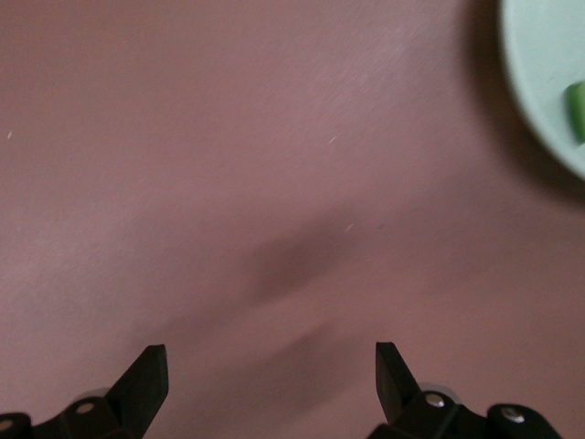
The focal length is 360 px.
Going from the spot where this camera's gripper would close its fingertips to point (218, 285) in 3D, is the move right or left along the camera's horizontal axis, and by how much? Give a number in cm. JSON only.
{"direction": "left", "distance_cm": 3.4}

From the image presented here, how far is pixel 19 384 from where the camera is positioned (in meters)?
0.214

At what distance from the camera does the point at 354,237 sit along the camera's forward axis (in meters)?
0.203

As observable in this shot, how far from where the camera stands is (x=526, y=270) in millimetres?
207

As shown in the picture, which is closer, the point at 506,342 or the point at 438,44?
the point at 438,44

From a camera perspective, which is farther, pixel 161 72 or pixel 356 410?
pixel 356 410

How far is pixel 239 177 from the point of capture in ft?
0.649

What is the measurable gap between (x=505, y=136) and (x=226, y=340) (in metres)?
0.198

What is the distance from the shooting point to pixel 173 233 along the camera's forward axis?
7.93 inches

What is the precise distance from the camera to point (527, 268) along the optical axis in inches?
8.16

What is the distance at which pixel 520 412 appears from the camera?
0.309 feet

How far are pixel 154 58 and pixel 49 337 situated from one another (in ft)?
0.569

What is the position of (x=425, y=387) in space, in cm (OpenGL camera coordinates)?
(8.1, -10.3, -21.7)

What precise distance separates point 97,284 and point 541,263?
0.858 ft

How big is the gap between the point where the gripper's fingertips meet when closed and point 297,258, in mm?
57

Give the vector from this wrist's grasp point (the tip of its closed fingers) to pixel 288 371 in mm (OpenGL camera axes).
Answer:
(7, -32, -51)

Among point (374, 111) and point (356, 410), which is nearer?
point (374, 111)

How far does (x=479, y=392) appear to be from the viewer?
21.9 centimetres

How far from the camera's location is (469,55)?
0.619 ft

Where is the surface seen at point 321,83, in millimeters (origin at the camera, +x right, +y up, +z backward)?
(14, 74, -191)

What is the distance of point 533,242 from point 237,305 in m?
0.177

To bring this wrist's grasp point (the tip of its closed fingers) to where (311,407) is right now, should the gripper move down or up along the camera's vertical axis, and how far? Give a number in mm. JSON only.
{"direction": "down", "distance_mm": 56}

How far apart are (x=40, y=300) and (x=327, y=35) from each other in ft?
0.730

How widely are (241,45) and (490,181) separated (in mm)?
157

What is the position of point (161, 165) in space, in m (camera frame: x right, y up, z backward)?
(-0.074, 0.031, -0.196)
